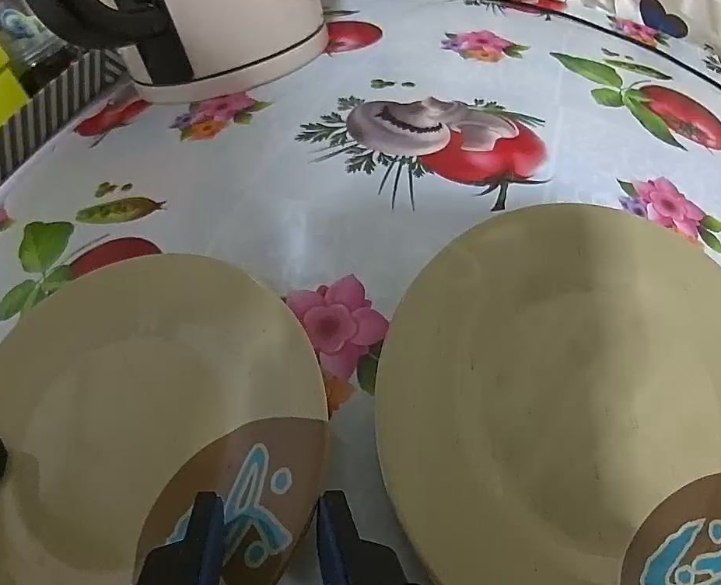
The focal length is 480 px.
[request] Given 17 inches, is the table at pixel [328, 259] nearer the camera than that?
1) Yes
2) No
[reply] 1
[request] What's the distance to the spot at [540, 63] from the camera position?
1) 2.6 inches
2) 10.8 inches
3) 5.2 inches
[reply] 2
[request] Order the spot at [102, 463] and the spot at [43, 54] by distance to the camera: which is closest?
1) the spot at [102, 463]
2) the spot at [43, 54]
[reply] 1
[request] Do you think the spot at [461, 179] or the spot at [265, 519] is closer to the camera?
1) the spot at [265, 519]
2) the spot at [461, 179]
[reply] 1
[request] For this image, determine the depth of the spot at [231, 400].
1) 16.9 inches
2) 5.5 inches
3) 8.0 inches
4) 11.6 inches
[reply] 2
